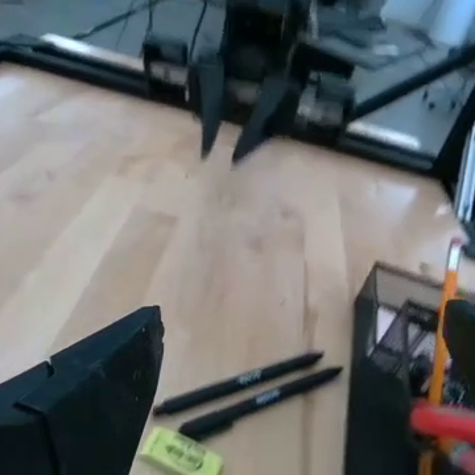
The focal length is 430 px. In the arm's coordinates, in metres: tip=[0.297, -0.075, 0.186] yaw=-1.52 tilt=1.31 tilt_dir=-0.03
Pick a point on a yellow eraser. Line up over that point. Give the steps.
Yellow eraser: at (172, 453)
Going straight down, the gripper lands: below the image
Error right in the image ≈ -0.014 m
Error up in the image ≈ 0.058 m
Image right, in the arm's axes = (cos(yaw), sin(yaw)) = (cos(-1.52), sin(-1.52)) = (0.051, -0.999)
Image up, in the arm's axes = (-sin(yaw), cos(yaw)) = (0.999, 0.051)
Move = error right × image right + error up × image up = -0.014 × (0.051, -0.999) + 0.058 × (0.999, 0.051) = (0.057, 0.017) m
New position = tip + move = (0.297, -0.075) + (0.057, 0.017) = (0.354, -0.058) m
Length of the move = √(0.057² + 0.017²) = 0.059 m
Lined up before the move (within 0.02 m)? 0.059 ≥ 0.02, so no
